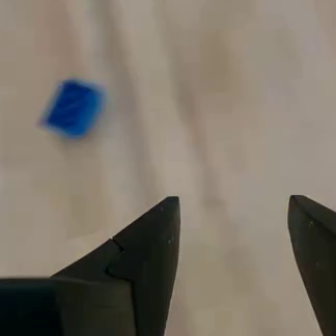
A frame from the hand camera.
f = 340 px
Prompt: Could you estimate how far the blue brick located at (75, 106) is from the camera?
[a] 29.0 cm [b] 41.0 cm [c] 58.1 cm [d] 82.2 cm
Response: [a] 29.0 cm

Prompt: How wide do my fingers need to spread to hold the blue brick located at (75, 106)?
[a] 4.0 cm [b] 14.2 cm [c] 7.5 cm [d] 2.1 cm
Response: [a] 4.0 cm

